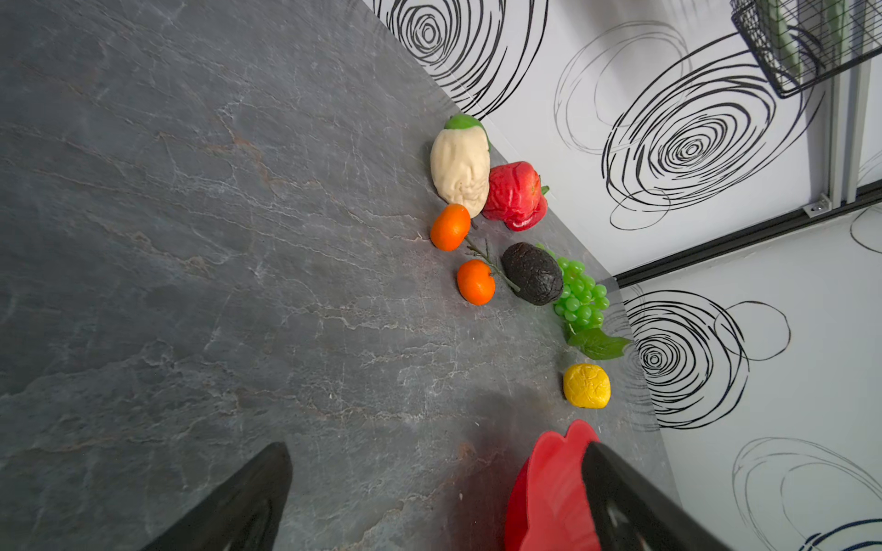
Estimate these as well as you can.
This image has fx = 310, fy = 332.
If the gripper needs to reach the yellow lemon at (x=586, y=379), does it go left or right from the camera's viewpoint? right
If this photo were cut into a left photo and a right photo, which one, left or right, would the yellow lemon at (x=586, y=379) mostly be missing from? left
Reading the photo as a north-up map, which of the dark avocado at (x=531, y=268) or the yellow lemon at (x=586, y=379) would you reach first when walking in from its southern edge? the yellow lemon
